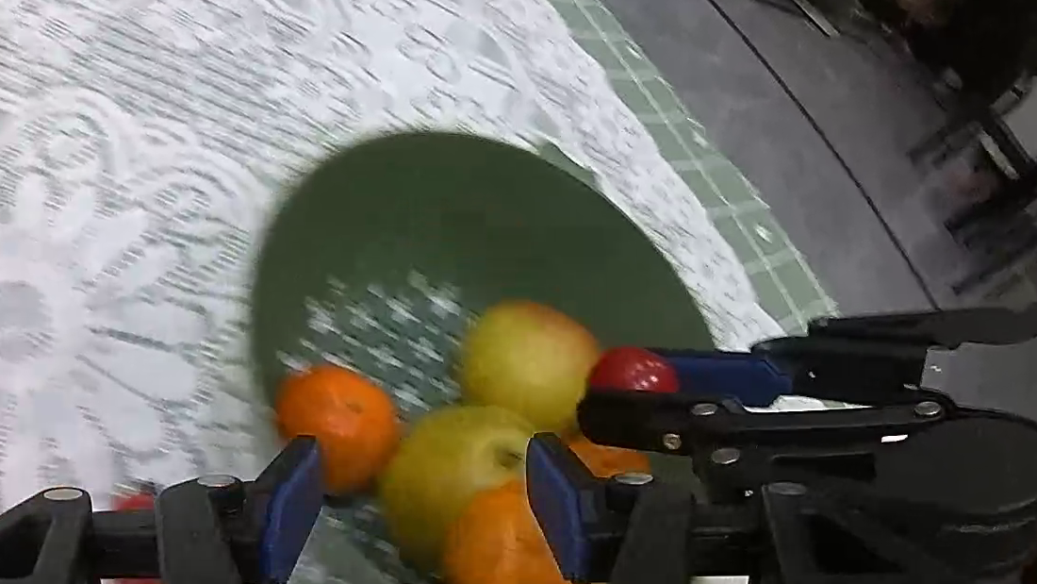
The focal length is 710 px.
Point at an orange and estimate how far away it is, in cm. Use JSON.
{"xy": [511, 564], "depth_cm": 18.0}
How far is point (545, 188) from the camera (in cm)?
30.5
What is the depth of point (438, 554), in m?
0.220
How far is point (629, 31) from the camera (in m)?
1.673
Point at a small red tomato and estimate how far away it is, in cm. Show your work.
Location: (633, 373)
Opposite edges: (593, 367), (674, 371)
Span in the image = √((674 - 593)² + (371 - 367)²) = 81 px
Actual span ≈ 2.7 cm
Depth = focal length × actual span / span in the image = 710 × 2.7 / 81 = 23.7 cm
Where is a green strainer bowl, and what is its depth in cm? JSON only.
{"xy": [426, 210], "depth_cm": 30.7}
